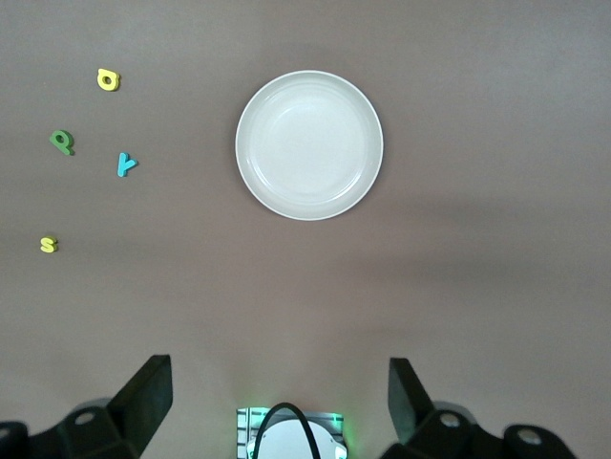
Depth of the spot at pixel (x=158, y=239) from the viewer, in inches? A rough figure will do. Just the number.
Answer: 22
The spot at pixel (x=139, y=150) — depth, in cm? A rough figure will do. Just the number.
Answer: 52
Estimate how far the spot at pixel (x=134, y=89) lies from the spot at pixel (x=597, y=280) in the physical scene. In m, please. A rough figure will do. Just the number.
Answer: 0.75
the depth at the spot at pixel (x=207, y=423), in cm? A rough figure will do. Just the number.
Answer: 69
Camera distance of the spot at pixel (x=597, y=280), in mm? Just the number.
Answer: 579
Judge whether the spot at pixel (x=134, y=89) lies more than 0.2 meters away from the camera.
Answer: yes
